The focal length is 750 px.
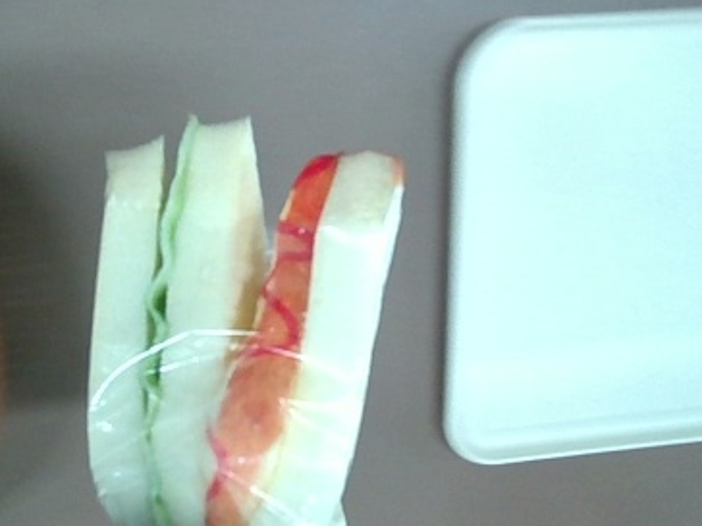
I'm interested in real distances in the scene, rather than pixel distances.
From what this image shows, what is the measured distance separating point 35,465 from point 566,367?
32.5cm

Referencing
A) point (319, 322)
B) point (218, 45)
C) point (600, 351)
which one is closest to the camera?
point (319, 322)

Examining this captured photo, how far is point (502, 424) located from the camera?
47.4cm

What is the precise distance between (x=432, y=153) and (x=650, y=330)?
18.6cm

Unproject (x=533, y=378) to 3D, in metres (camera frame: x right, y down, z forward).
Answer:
(0.110, 0.071, 0.468)

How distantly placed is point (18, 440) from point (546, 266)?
323 mm

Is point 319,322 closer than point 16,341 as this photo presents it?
Yes

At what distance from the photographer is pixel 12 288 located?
38.5cm

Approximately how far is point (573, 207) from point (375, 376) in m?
0.150

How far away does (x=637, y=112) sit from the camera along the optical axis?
42.9cm

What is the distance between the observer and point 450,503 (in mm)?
494

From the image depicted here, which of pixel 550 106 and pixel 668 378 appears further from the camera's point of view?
pixel 668 378

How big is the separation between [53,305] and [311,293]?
31.4 centimetres

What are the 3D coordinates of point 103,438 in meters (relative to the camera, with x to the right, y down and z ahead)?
(-0.042, 0.030, 0.123)

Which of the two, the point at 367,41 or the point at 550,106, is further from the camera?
the point at 550,106

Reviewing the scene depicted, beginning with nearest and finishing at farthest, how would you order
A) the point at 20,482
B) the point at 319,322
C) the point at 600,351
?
the point at 319,322, the point at 20,482, the point at 600,351

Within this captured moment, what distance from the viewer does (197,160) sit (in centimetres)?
13.1

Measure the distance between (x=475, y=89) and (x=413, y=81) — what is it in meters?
0.033

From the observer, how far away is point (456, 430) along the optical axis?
1.535ft

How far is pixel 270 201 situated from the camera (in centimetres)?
40.2

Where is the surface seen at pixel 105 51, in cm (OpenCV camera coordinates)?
(-12.1, -10.4, 35.9)

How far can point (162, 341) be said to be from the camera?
124mm

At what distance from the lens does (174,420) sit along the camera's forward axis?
123 mm
